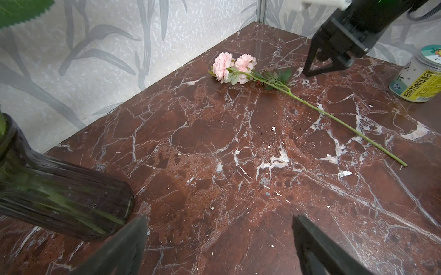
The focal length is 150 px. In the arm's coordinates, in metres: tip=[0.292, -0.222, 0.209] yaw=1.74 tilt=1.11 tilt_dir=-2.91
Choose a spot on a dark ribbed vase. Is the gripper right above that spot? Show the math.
Dark ribbed vase: at (60, 202)
Going straight down, the gripper lands at: (233, 245)
Error right in the picture ≈ -0.219 m
Error up in the picture ≈ 0.040 m
Picture right, in the arm's axes = (cos(yaw), sin(yaw)) = (cos(1.74), sin(1.74)) = (-0.168, 0.986)
Picture up, in the arm's axes = (-sin(yaw), cos(yaw)) = (-0.986, -0.168)
Move = error right × picture right + error up × picture up = -0.219 × (-0.168, 0.986) + 0.040 × (-0.986, -0.168) = (-0.003, -0.223) m
New position = tip + move = (0.292, -0.222) + (-0.003, -0.223) = (0.289, -0.445) m
Distance to move = √((-0.003)² + (-0.223)²) = 0.223 m
Lined up (within 0.02 m)? 0.223 ≥ 0.02, so no
